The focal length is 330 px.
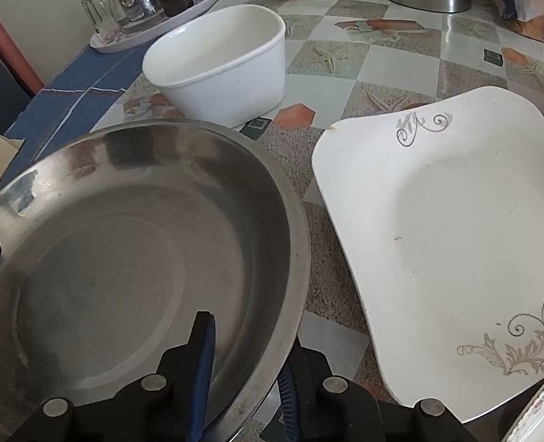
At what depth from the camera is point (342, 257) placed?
0.168 meters

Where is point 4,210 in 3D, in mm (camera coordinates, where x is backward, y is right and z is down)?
(-172, -188, -10)

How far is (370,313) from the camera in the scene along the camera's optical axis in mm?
126

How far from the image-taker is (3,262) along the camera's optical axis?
16.6cm

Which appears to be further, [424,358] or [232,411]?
[424,358]

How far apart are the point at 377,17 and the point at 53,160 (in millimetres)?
341

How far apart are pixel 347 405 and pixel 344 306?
0.089m

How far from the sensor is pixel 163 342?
134 millimetres

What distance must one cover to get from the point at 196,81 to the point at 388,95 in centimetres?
14.0

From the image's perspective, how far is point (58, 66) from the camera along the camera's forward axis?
0.971 meters

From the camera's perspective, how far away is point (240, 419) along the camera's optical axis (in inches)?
3.09

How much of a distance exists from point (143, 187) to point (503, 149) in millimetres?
232

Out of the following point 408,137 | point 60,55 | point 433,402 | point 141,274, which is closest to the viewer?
point 433,402

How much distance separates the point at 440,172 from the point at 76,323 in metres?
0.225

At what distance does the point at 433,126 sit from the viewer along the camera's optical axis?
0.584ft

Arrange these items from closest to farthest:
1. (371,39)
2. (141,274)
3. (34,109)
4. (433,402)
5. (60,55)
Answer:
(433,402) → (141,274) → (371,39) → (34,109) → (60,55)

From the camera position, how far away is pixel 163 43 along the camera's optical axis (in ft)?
0.771

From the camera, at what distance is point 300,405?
0.071m

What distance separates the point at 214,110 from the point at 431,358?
19.9 cm

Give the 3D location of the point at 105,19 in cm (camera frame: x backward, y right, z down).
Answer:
(-43.7, -28.2, -36.4)

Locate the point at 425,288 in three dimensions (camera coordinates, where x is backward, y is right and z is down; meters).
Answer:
(-0.144, 0.076, 0.032)

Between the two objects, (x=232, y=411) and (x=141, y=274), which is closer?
(x=232, y=411)
